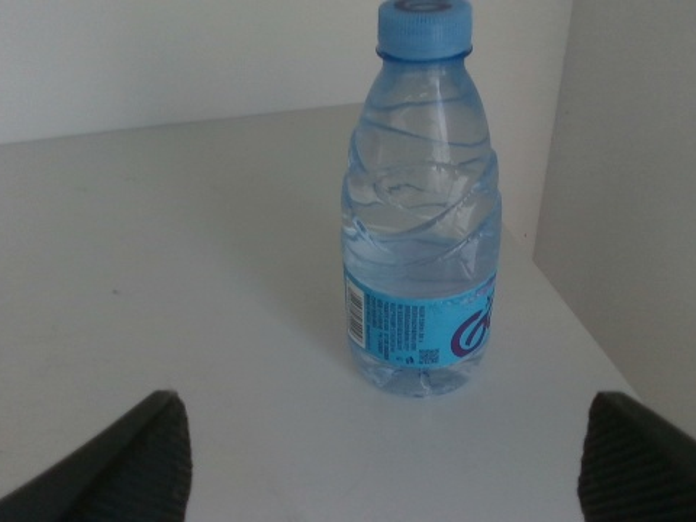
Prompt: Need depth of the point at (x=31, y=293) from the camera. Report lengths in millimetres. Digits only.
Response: 365

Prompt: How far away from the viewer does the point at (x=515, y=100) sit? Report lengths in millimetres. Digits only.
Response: 602

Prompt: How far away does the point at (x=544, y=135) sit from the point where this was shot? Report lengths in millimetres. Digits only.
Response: 632

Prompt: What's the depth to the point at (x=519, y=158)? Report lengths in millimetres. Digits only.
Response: 643

